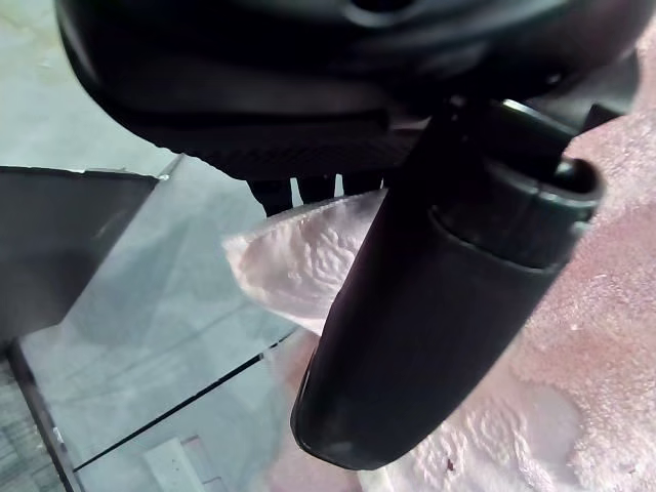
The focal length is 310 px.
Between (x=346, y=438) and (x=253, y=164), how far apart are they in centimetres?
7.1

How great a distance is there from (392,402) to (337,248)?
62mm

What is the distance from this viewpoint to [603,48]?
0.040m

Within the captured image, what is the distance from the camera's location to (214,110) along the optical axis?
52 mm

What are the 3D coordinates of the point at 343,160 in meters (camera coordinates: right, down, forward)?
(0.000, -0.023, 0.074)

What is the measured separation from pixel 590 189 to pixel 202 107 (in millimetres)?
63

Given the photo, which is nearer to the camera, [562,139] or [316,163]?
[562,139]

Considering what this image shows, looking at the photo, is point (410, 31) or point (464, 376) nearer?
point (410, 31)

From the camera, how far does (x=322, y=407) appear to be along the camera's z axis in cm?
7.6

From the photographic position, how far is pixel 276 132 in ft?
0.191

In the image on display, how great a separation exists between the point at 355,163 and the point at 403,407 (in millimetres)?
57

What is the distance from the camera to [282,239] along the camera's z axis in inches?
4.94

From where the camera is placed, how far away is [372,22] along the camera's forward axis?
1.53 inches

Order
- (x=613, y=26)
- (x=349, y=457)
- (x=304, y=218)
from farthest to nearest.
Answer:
(x=304, y=218), (x=349, y=457), (x=613, y=26)

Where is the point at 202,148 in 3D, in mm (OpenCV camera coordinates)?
(-28, -22, 63)

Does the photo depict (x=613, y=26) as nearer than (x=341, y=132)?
Yes

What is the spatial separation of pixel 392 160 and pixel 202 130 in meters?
0.041

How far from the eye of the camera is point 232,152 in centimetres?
6.6

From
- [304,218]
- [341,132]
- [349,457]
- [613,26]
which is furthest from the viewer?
[304,218]

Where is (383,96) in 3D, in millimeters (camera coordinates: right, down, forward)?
(7, -25, 49)

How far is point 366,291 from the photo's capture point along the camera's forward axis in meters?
0.062

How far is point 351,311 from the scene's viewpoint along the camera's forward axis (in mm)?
65
